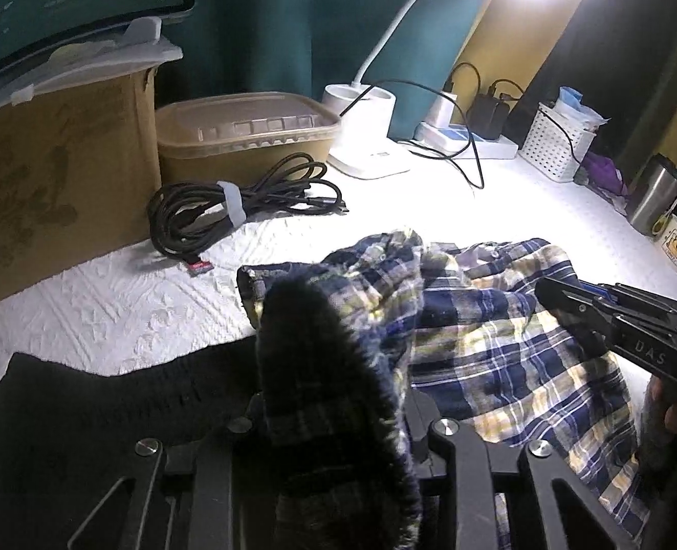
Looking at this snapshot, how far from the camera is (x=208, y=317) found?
166 mm

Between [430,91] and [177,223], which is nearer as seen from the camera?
[177,223]

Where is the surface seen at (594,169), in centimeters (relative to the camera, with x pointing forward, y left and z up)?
(46.6, -53.4, 23.0)

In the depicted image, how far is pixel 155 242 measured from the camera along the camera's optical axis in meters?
0.172

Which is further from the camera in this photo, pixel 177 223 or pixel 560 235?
pixel 560 235

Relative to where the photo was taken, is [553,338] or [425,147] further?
[425,147]

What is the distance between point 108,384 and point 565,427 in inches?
9.12

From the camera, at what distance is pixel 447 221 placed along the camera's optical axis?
11.03 inches

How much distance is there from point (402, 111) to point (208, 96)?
0.758ft

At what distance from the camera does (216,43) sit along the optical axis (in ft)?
0.749

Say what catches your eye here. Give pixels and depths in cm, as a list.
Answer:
- black garment [90,409]: 9.9 cm
- white textured bedspread [105,307]: 15.3 cm

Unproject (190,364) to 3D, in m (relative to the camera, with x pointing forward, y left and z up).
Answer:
(0.135, 0.071, -0.042)

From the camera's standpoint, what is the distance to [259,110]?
0.805 ft

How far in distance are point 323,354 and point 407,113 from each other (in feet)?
1.219

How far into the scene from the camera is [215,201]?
0.652 ft

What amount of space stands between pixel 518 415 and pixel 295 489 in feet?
0.355

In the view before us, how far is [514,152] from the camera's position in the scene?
44.8 cm

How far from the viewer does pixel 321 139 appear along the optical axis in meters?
0.245
